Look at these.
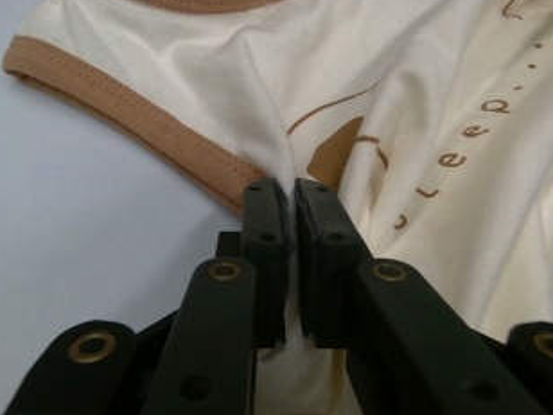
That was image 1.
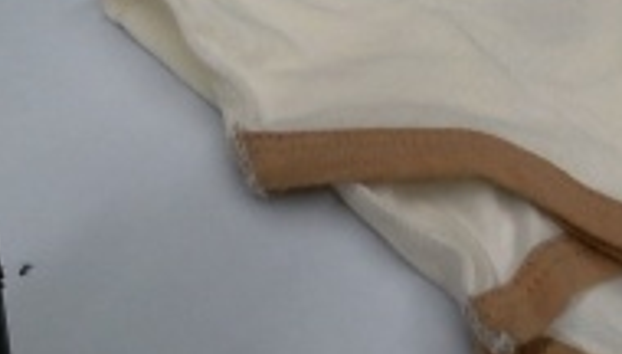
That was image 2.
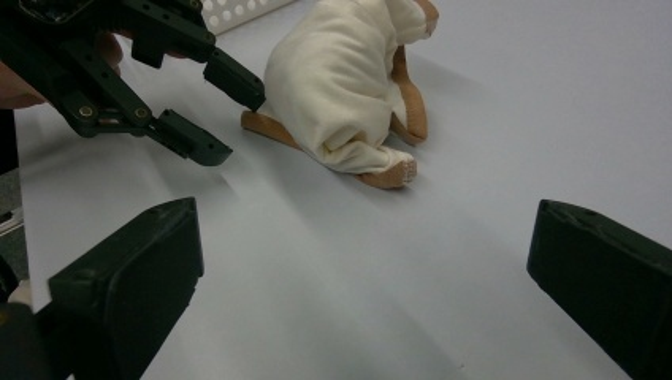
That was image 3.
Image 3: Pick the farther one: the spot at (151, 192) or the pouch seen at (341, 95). The spot at (151, 192)
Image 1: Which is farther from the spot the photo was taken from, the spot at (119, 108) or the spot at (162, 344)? The spot at (119, 108)
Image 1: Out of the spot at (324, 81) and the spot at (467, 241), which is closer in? The spot at (467, 241)
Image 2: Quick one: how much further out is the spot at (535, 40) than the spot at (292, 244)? 39 mm
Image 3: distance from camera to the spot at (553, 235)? 83 mm
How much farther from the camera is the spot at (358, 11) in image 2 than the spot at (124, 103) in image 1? 63 mm
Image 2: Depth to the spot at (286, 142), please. 146 mm
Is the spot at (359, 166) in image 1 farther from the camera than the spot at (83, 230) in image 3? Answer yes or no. No
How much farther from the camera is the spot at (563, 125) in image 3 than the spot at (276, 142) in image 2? 51 mm
